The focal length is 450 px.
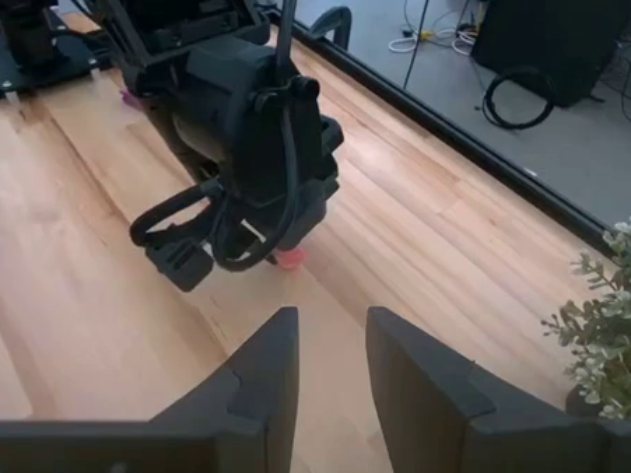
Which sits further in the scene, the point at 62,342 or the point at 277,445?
the point at 62,342

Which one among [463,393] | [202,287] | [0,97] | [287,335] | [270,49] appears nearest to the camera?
[463,393]

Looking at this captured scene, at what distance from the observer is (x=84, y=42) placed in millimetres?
612

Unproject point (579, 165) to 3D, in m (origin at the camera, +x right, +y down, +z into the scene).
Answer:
(1.150, -0.307, 2.014)

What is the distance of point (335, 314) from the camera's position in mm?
409

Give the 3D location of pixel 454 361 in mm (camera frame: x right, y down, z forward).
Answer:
(23, 21, 77)

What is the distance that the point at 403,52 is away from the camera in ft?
8.216

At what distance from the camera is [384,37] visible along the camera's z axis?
2.602 m

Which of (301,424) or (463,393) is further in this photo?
(301,424)

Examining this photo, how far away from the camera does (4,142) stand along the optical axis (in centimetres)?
50.1

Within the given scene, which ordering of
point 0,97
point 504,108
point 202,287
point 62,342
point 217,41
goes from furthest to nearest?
point 504,108 → point 0,97 → point 202,287 → point 62,342 → point 217,41

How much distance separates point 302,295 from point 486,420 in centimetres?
36.2

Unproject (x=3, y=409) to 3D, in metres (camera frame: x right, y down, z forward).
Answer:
(-0.230, 0.127, 0.320)

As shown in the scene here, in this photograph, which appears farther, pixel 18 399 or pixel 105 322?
pixel 105 322

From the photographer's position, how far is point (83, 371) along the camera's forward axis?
1.133ft

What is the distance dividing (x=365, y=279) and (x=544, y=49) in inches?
88.83

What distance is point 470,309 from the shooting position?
16.98 inches

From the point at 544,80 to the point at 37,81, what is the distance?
7.431ft

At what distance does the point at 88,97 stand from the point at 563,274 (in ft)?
1.958

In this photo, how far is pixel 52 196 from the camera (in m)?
0.456

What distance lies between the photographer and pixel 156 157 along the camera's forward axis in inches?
20.24

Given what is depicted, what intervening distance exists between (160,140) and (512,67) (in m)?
2.281

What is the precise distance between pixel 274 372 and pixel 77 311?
1.208 ft
